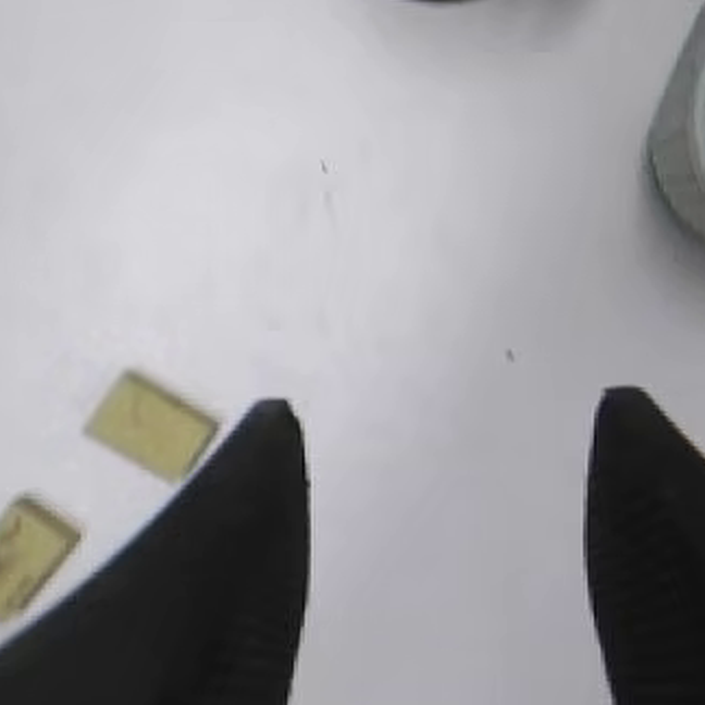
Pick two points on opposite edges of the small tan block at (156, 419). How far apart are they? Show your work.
Real size ≈ 2.2 cm
Opposite edges: (133, 459), (172, 394)
Apparent size = √((172 − 133)² + (459 − 394)²) = 76 px
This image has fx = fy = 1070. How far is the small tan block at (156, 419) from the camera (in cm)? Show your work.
Depth = focal length × real size / apparent size = 1070 × 2.2 / 76 = 31.0 cm
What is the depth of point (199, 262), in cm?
32.4
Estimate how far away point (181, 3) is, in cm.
32.0
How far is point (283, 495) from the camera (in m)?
0.102
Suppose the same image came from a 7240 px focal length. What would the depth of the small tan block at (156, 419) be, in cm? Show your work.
Depth = focal length × real size / apparent size = 7240 × 2.2 / 76 = 209.6 cm
